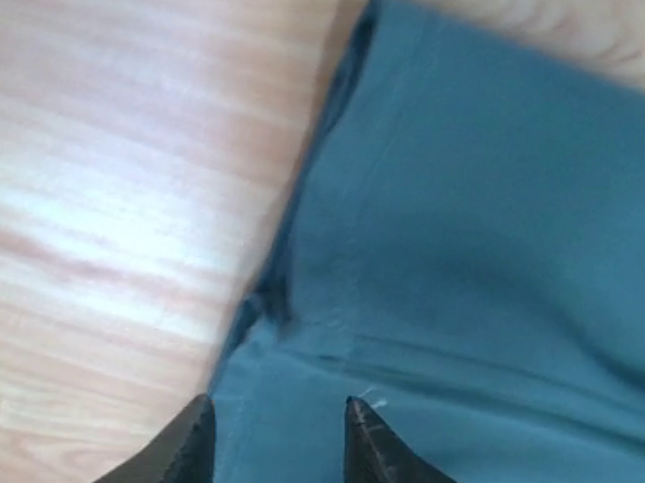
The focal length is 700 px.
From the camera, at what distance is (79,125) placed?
0.224 m

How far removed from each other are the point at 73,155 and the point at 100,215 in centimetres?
2.2

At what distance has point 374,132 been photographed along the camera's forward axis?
23.2 cm

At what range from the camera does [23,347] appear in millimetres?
250

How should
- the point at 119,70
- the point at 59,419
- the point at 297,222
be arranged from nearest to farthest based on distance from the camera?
the point at 119,70
the point at 297,222
the point at 59,419

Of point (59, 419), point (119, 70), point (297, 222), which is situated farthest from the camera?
point (59, 419)

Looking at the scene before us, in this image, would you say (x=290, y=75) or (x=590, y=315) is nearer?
(x=290, y=75)

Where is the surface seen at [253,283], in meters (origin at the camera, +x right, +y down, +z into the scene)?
(-0.025, 0.015, 0.248)

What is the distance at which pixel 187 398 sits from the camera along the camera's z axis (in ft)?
0.862

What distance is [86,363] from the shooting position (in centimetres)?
25.4

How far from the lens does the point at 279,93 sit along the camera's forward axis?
22.6cm

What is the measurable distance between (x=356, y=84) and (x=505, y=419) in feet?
0.479

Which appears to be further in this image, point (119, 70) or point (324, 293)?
point (324, 293)

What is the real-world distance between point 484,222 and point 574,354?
0.068 meters

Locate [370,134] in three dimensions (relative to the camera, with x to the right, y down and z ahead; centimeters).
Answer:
(1.5, -3.4, 23.2)

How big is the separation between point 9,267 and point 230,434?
104mm

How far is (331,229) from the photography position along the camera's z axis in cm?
24.1

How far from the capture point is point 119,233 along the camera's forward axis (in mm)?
238

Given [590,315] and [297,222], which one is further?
[590,315]

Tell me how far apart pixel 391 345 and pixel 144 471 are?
172 mm

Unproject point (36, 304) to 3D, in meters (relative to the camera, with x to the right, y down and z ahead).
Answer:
(-0.103, 0.023, 0.244)

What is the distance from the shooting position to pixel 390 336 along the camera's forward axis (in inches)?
10.13

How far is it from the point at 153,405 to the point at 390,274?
0.344 ft
